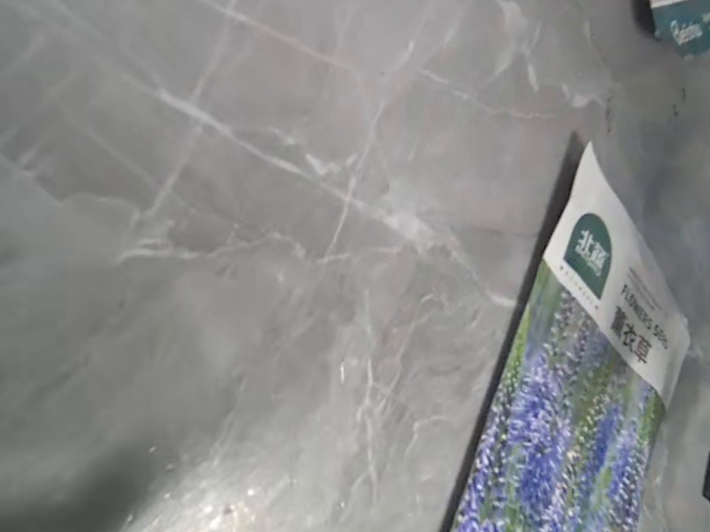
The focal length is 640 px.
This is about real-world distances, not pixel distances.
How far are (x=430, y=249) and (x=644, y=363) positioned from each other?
133 mm

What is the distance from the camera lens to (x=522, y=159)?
0.657 ft

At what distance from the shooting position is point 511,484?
19.2 cm

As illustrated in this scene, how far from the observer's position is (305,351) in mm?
143

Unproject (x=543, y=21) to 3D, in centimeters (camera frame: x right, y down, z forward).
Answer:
(6.0, -7.3, 20.9)

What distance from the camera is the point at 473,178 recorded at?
184 mm

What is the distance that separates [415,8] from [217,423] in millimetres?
109

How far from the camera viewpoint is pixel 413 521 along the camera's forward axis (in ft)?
0.542

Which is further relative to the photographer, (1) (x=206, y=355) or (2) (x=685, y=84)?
(2) (x=685, y=84)

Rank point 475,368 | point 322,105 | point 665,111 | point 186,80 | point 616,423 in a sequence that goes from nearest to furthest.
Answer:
1. point 186,80
2. point 322,105
3. point 475,368
4. point 616,423
5. point 665,111

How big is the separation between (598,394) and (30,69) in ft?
0.658

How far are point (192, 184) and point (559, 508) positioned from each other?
160mm

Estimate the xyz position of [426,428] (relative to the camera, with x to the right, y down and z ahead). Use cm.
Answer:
(1.9, 4.2, 16.9)

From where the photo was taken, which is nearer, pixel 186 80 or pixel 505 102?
pixel 186 80

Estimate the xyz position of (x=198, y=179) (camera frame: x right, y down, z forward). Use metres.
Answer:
(-0.031, -0.015, 0.127)

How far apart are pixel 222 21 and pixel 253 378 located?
0.068 meters

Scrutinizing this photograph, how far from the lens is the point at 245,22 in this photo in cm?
13.5

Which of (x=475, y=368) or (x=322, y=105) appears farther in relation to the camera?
(x=475, y=368)

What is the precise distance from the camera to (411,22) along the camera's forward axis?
168mm

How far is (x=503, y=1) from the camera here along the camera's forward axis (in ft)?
0.637

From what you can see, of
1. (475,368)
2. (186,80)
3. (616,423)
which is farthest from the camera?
(616,423)

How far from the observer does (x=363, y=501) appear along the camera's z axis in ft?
0.505
